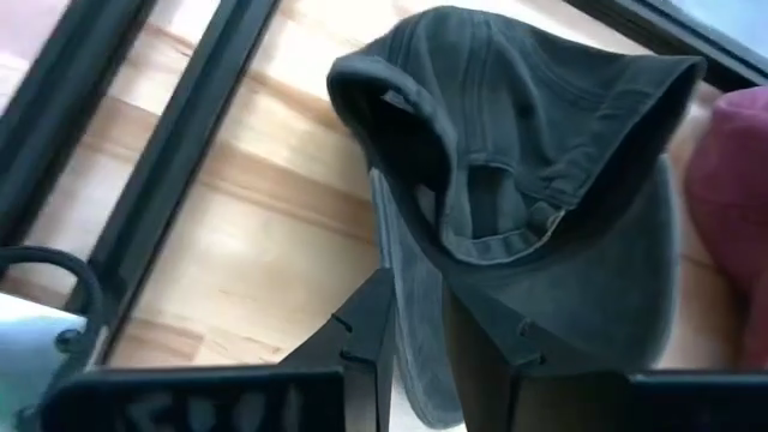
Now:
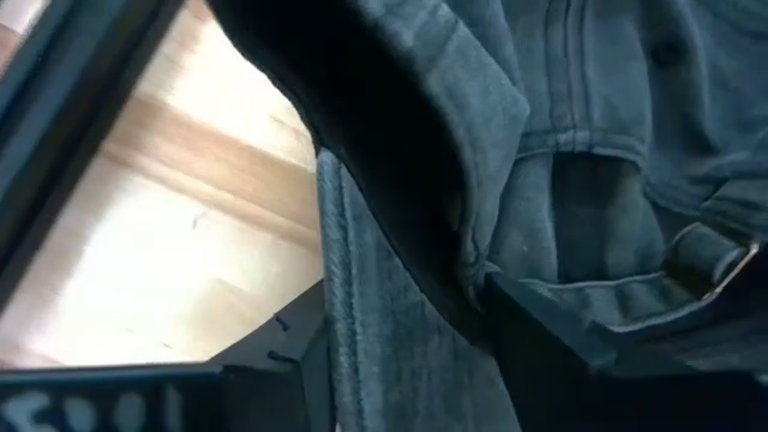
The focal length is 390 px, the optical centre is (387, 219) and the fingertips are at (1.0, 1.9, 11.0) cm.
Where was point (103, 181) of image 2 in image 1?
[200, 200]
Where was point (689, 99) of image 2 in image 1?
[537, 135]
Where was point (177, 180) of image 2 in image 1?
[251, 196]
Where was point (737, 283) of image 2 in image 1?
[557, 230]
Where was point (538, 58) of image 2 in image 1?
[458, 113]
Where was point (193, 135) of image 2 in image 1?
[259, 167]
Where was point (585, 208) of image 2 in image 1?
[485, 195]
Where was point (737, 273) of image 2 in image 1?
[556, 225]
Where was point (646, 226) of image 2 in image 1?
[516, 204]
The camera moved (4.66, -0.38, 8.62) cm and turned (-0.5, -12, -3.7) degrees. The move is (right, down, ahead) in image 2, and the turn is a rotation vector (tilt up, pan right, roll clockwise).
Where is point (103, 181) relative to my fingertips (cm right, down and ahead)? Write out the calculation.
Same point in image 1: (200, 200)
Lens distortion: small
Without the rotation = (200, 200) rotated by (0.5, 12, 3.7) degrees = (294, 189)
Parallax in x = 294 - 103 = 191 px
Pixels from centre = 294 - 387 = -93 px
Depth = (focal length * move right - pixels from centre * move ahead) / parallax = (390 * 4.66 - (-93) * 8.62) / 191 = (1817.4 - (-801.66)) / 191 = 2619.06 / 191 = 13.7 cm
Right of the camera = (x - centre x) * depth / focal length = (103 - 387) * 13.7 / 390 = -10.0 cm
Down from the camera = (y - centre y) * depth / focal length = (181 - 219) * 13.7 / 390 = -1.3 cm
From the fingertips = (right, down, depth) - fingertips = (-10.0, -1.3, 13.7) - (1.0, 1.9, 11.0) = (-11.0, -3.2, 2.7) cm
Between the fingers? no
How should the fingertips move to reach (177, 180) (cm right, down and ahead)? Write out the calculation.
Same point in image 1: (251, 196)
Lens distortion: small
Without the rotation = (251, 196) rotated by (0.5, 12, 3.7) degrees = (339, 188)
Parallax in x = 339 - 177 = 162 px
Pixels from centre = 339 - 387 = -48 px
Depth = (focal length * move right - pixels from centre * move ahead) / parallax = (390 * 4.66 - (-48) * 8.62) / 162 = (1817.4 - (-413.76)) / 162 = 2231.16 / 162 = 13.8 cm
Right of the camera = (x - centre x) * depth / focal length = (177 - 387) * 13.8 / 390 = -7.4 cm
Down from the camera = (y - centre y) * depth / focal length = (180 - 219) * 13.8 / 390 = -1.4 cm
From the fingertips = (right, down, depth) - fingertips = (-7.4, -1.4, 13.8) - (1.0, 1.9, 11.0) = (-8.4, -3.3, 2.8) cm
Between the fingers? no
